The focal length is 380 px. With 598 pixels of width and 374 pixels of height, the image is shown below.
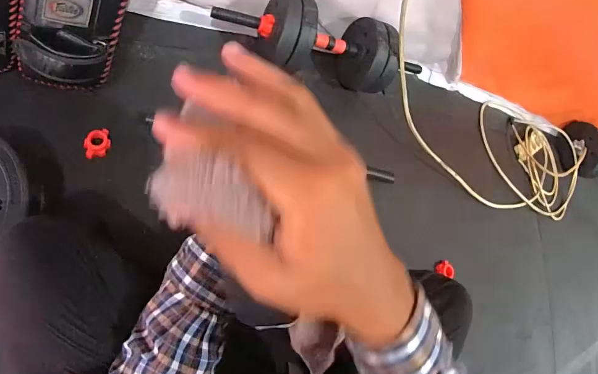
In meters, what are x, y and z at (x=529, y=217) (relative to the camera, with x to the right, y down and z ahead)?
(0.755, 0.100, 1.081)

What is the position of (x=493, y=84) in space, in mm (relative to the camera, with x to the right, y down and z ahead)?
(663, -350, 1142)

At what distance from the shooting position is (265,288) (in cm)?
17.8

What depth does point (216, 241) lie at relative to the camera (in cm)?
16.9

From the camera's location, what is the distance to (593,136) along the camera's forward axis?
1.242m

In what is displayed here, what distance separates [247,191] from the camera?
0.541 ft

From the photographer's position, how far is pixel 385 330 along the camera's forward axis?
200 mm

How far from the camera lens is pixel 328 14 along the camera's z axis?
31.48 inches

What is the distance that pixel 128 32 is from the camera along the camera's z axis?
66.8 cm

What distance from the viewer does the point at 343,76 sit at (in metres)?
0.840

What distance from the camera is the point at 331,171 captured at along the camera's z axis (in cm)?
17.4

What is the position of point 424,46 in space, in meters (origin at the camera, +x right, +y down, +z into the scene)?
(0.339, -0.379, 0.939)
